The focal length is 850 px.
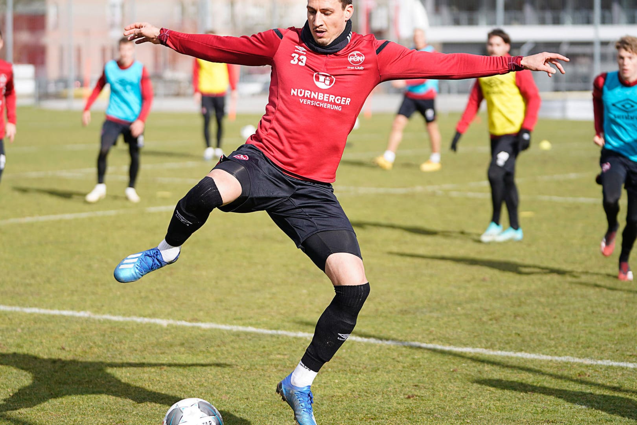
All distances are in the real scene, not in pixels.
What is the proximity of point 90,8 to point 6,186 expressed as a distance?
4922cm

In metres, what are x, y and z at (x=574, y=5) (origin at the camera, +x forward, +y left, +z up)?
(68.12, -20.42, 16.53)

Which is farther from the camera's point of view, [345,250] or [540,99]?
[540,99]

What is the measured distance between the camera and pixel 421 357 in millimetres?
5527

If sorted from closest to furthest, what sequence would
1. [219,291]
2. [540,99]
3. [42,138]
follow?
[219,291] < [540,99] < [42,138]

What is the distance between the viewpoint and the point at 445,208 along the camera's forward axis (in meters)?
12.1

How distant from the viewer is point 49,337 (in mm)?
5895

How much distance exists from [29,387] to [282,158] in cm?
199

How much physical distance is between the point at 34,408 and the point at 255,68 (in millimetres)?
54929

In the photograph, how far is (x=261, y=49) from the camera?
463 cm

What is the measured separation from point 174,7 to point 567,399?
55.8 meters

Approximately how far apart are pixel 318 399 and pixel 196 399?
83 centimetres

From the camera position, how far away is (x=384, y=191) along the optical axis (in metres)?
13.8

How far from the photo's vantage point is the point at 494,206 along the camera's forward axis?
9.82 metres

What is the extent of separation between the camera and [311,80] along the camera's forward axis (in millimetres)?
4527

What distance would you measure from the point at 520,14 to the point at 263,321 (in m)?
67.4

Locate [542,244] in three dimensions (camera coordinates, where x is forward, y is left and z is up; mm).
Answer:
(9555, -2512, -363)

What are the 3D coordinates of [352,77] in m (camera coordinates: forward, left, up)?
(4.57, -0.18, 0.72)

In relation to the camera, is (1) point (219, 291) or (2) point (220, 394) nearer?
(2) point (220, 394)

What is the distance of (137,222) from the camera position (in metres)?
10.8

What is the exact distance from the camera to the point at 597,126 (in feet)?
26.2

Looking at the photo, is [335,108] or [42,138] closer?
[335,108]

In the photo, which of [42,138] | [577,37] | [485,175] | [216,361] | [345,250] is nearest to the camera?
[345,250]
